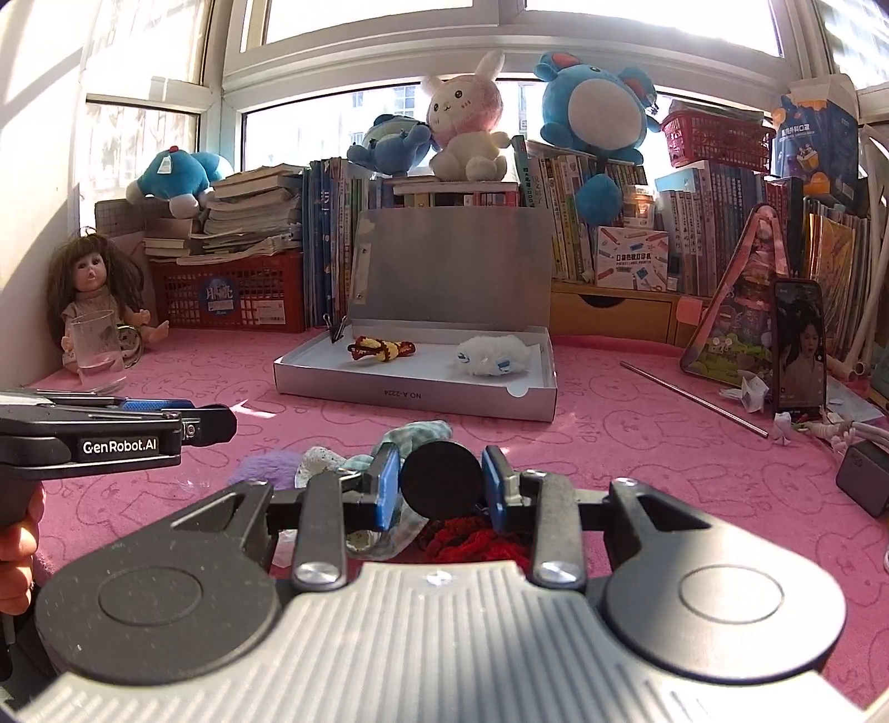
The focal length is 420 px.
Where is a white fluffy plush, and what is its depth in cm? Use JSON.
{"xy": [483, 355], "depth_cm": 47.3}
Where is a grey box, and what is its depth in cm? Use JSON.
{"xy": [436, 277], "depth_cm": 63.2}
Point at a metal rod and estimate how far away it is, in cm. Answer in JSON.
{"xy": [757, 430], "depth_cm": 33.3}
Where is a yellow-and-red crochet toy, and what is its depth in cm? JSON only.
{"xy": [384, 350], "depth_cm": 53.3}
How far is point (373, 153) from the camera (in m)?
0.663
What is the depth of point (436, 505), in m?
0.132
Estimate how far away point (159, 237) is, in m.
0.686
